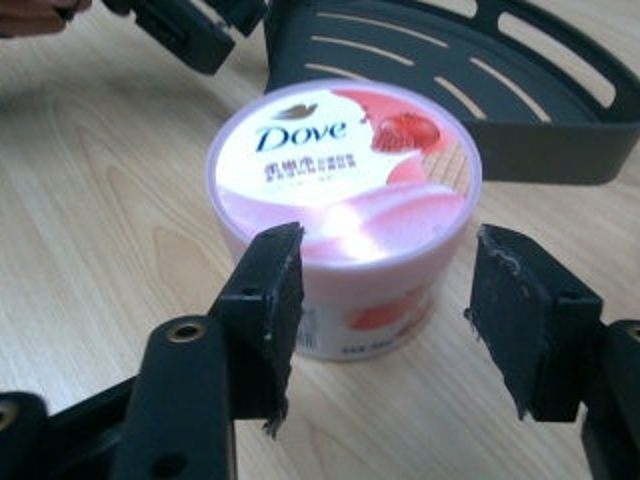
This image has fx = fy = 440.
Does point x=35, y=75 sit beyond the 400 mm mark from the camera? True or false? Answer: false
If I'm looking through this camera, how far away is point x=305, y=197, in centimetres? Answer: approximately 14 cm
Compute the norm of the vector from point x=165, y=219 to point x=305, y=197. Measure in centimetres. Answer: approximately 12 cm
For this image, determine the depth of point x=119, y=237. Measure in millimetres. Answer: approximately 226 mm
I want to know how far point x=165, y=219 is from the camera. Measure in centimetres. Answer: approximately 23 cm
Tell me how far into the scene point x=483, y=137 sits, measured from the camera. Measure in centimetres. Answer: approximately 22 cm
